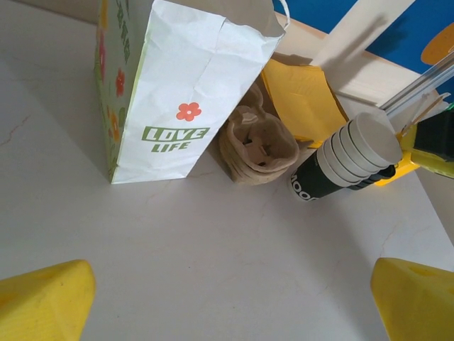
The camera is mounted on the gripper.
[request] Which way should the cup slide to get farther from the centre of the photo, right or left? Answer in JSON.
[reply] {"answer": "right"}
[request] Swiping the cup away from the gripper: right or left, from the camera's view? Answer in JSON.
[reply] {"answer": "right"}
